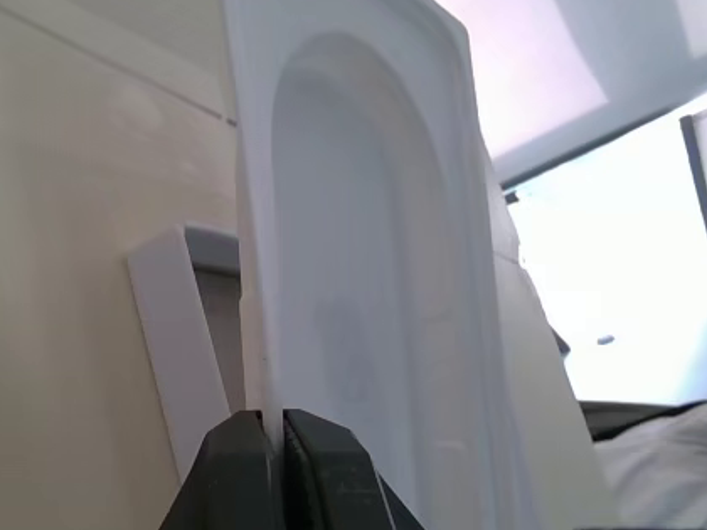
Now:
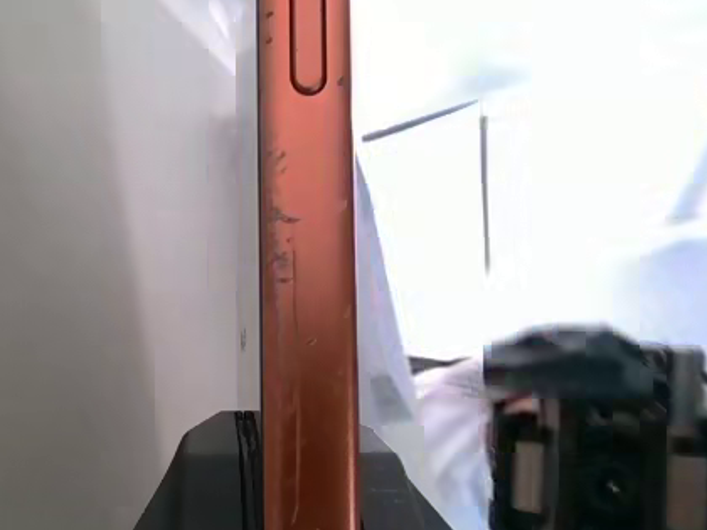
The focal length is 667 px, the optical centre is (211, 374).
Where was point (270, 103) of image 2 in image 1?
moved
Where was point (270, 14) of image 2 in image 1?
moved
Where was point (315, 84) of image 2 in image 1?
moved
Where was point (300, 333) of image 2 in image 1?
moved
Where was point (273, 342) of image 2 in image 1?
moved
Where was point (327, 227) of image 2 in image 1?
moved
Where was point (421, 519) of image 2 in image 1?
on the gripper
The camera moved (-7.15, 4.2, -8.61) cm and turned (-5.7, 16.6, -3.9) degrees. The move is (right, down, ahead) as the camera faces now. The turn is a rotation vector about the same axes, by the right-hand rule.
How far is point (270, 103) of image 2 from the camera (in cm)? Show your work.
Match in image 1: it moved, so can't triangulate
Depth ≈ 6.5 cm
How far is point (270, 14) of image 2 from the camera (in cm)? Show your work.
Match in image 1: it moved, so can't triangulate
Depth ≈ 6.6 cm
